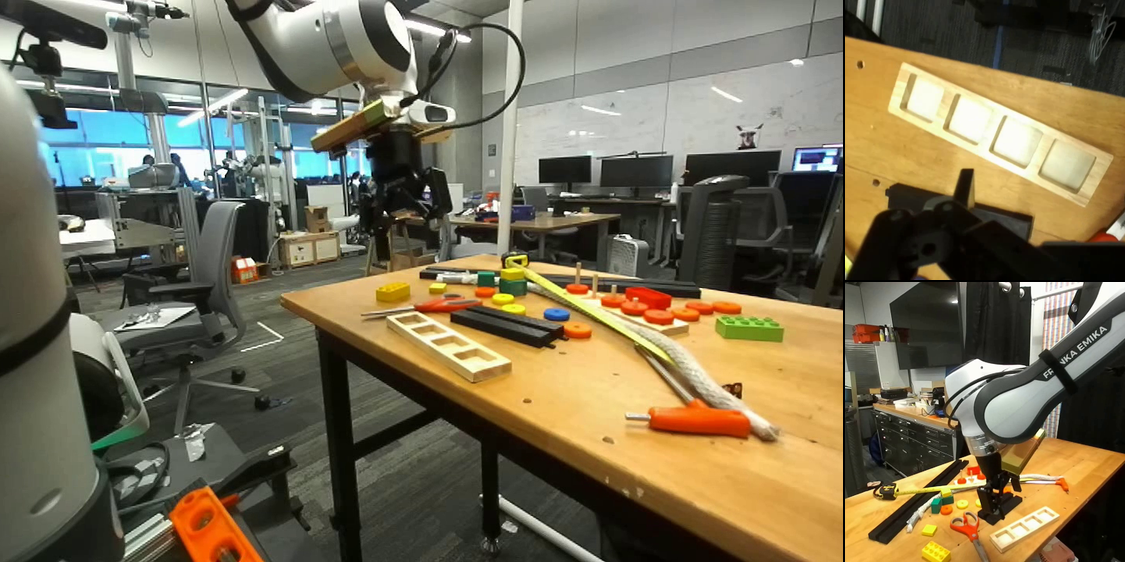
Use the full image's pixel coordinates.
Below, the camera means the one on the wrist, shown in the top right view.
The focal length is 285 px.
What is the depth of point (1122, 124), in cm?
25.2
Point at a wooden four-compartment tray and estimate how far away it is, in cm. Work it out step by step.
Position in the image: (1034, 170)
Opposite edges: (894, 85), (1099, 182)
Size in the image = sqrt((1099 - 894)**2 + (182 - 85)**2) = 227 px
True size ~ 22.2 cm
Distance from the camera = focal length * true size / size in the image = 285 * 22.2 / 227 = 27.9 cm
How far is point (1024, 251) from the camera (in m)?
0.084
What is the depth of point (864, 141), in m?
0.326
